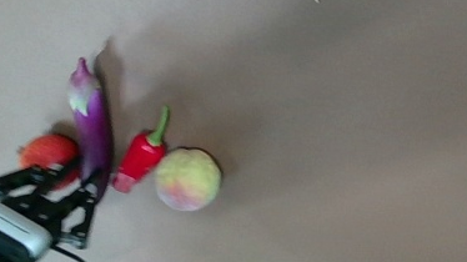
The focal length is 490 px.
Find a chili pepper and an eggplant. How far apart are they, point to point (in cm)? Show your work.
Chili pepper: at (147, 147), depth ≈ 58.9 cm
Eggplant: at (86, 96), depth ≈ 59.7 cm
Offset across the image ≈ 10.1 cm
Depth offset = 59.7 - 58.9 = 0.8 cm
Straight-line distance = √(offset across the image² + depth offset²) = √(10.1² + 0.8²) = 10.1 cm
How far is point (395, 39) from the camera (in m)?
0.442
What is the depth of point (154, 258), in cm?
79.6
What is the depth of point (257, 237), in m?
0.681
